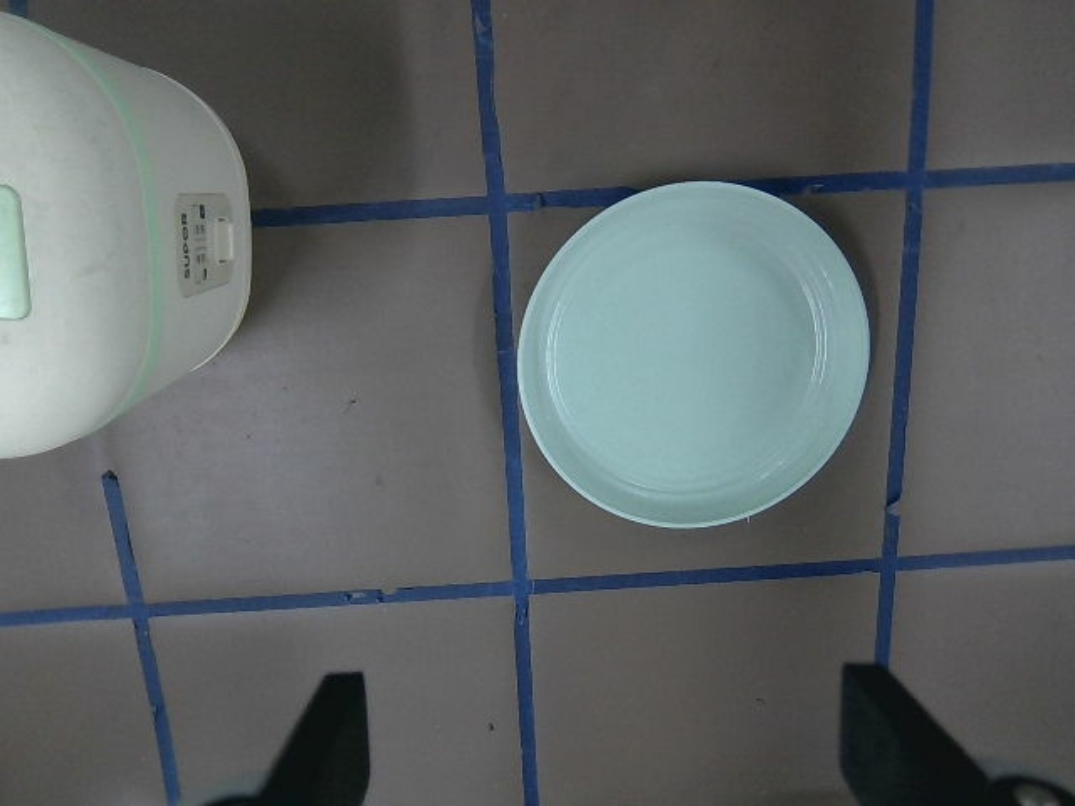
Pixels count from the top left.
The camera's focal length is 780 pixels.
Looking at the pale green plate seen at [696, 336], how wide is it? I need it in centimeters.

It's about 20.1 cm across.

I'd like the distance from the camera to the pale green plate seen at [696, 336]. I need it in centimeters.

Maybe 45.6 cm.

